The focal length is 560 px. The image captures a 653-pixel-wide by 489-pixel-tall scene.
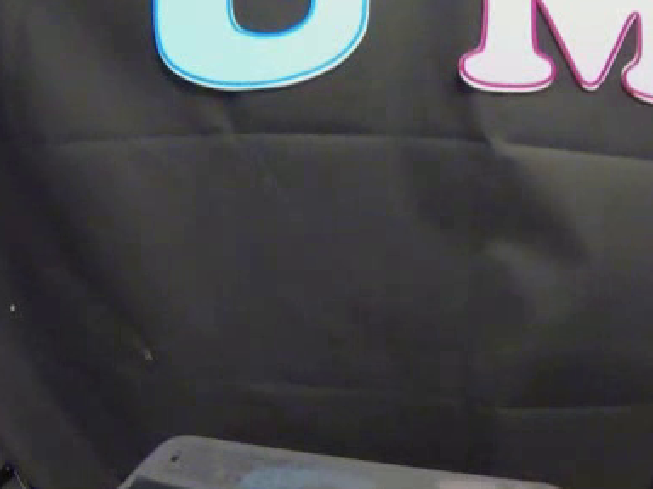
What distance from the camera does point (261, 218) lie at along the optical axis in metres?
0.708

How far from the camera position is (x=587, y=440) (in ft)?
2.300

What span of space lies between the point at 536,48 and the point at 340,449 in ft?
2.247

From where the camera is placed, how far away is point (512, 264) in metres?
0.671

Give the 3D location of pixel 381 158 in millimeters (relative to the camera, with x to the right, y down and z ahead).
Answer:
(65, -120, 667)

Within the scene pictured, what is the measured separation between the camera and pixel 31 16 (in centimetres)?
68.8

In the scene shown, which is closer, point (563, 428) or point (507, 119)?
point (507, 119)

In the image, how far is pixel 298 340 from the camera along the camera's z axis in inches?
29.05

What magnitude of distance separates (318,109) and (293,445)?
54.7cm

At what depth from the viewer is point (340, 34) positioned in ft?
2.098

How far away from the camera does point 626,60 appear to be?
23.17 inches

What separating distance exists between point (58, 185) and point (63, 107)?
5.08 inches

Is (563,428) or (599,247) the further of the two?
(563,428)

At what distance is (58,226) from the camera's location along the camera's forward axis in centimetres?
76.2

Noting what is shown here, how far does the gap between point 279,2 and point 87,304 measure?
1.839 ft

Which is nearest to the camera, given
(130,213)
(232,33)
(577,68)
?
(577,68)

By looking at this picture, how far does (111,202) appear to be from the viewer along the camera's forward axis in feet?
2.399

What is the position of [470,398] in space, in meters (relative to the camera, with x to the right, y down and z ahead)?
(0.196, 0.239, 0.716)

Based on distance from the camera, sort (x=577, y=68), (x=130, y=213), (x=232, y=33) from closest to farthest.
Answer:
1. (x=577, y=68)
2. (x=232, y=33)
3. (x=130, y=213)

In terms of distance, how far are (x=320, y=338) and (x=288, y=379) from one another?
0.288 ft

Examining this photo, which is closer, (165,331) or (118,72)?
(118,72)

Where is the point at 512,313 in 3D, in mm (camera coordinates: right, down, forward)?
(239, 99, 682)

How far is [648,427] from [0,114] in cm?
111.7
